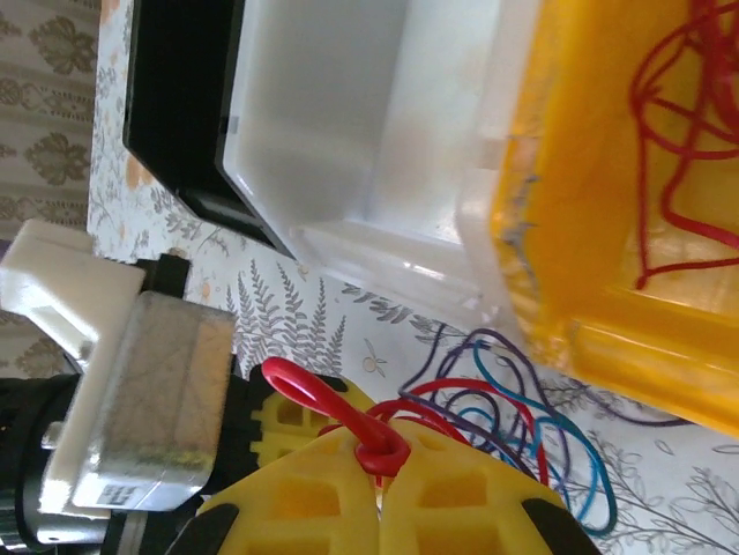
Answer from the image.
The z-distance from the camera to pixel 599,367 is 118 millimeters.
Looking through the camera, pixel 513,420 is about 182 millimeters away.
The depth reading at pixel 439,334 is 206 millimeters.
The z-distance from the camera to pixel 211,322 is 106 millimeters.
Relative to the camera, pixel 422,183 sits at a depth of 208 millimeters.
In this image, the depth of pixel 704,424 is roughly 106 millimeters.
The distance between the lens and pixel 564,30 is 88 millimeters.
